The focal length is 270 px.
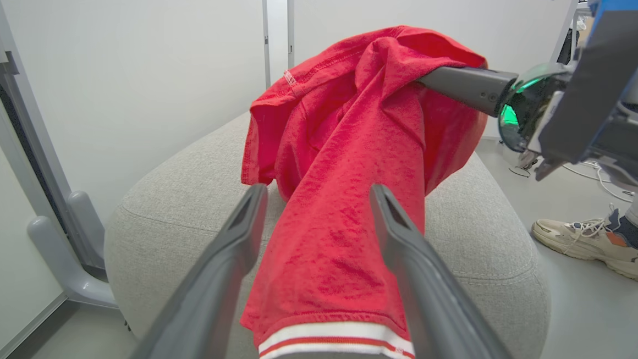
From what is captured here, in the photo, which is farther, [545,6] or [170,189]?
[545,6]

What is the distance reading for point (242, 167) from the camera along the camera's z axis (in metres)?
0.251

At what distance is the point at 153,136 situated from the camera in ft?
2.325

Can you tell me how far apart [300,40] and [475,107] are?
4.041 feet

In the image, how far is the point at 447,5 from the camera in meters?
1.029

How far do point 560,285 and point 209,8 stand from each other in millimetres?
1262

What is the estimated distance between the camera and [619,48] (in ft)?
0.323

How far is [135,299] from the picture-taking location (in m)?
0.348

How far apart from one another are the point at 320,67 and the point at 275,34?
49.81 inches

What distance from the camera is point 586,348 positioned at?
0.492m

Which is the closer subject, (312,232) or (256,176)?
(312,232)

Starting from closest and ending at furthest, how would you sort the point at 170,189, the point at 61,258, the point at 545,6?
the point at 170,189 → the point at 61,258 → the point at 545,6

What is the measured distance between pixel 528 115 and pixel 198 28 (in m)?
0.930

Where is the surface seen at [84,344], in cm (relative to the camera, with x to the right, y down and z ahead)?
(-45.0, 31.8, 50.6)

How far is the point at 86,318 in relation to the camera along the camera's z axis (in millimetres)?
553

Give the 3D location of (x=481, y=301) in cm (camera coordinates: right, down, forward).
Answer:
(15.0, 11.3, 24.3)

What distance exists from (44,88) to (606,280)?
128.8 cm

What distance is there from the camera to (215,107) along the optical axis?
38.49 inches

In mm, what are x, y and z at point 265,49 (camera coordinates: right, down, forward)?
(-262, -634, 1302)

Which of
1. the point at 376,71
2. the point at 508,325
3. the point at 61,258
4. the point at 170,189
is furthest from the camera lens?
the point at 61,258

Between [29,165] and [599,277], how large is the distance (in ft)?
4.133

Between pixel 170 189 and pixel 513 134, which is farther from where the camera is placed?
pixel 170 189

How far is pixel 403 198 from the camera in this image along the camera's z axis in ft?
0.619
